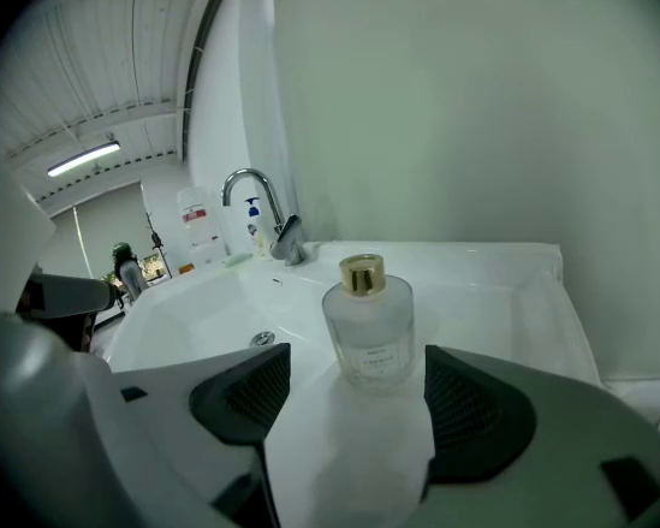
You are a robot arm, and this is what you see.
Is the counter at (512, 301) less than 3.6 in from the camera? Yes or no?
No.
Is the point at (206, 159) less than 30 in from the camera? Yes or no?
No.
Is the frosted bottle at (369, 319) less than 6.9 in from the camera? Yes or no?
Yes.
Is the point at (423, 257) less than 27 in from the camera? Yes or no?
Yes.
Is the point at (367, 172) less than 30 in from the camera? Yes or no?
Yes.
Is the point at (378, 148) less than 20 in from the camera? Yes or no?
Yes.
